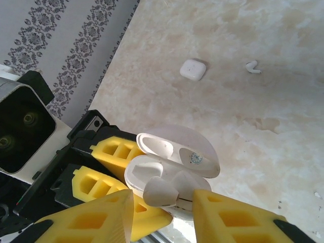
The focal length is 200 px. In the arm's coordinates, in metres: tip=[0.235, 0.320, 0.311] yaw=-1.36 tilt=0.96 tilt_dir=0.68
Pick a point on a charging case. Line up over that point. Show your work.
Charging case: pixel (139, 174)
Going straight down, the gripper lands at: (167, 198)
Gap right in the image ≈ -0.019 m
Gap up in the image ≈ 0.012 m
Image right, in the arm's axes = (cos(yaw), sin(yaw)) = (cos(-1.36), sin(-1.36)) = (0.209, -0.978)
Image up, in the arm's axes = (-sin(yaw), cos(yaw)) = (0.978, 0.209)
Move = gap right * image right + gap up * image up = -0.019 * (0.209, -0.978) + 0.012 * (0.978, 0.209) = (0.008, 0.021) m
New position = tip + move = (0.235, 0.320) + (0.008, 0.021) = (0.243, 0.341) m
Distance to move = sqrt(0.008^2 + 0.021^2) = 0.022 m
Lined up before moving (within 0.02 m)? 0.022 >= 0.02, so no
